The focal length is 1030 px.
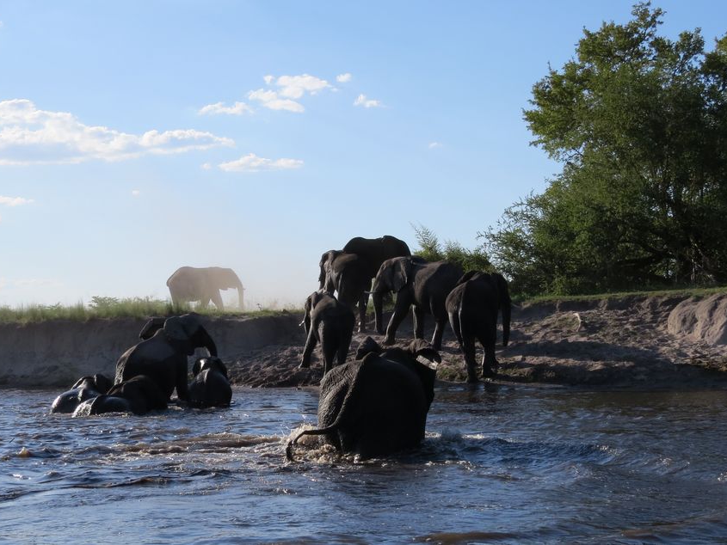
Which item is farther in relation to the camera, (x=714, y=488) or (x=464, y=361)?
(x=464, y=361)

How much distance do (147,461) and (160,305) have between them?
1596 cm

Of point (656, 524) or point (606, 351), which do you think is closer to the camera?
point (656, 524)

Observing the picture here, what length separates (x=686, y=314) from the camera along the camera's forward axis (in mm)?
19655

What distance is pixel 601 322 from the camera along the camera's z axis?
801 inches

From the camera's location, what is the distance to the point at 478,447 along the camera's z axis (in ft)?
34.6

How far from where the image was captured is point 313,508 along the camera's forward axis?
782cm

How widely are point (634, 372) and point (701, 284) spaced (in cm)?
750

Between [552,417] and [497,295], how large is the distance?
5.95 metres

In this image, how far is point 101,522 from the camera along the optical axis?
297 inches

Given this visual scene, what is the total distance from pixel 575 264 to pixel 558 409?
1180cm

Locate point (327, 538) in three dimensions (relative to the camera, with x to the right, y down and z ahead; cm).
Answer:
(-24, 178, 687)

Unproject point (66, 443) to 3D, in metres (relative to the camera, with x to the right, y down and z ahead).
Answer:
(-3.40, 1.96, 11.80)

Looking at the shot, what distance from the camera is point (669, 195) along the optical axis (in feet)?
84.6

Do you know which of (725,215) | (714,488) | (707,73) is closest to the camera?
(714,488)

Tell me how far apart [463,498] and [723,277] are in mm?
18720

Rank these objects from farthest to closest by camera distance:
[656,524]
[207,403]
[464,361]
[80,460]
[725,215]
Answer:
1. [725,215]
2. [464,361]
3. [207,403]
4. [80,460]
5. [656,524]

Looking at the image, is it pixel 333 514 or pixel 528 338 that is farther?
pixel 528 338

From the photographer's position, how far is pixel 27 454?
10961 mm

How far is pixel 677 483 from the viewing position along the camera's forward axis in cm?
865

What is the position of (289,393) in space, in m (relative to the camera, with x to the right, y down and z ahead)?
(-1.37, 2.24, 19.07)

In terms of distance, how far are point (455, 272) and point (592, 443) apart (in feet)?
33.0

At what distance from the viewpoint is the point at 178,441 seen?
11.8 meters
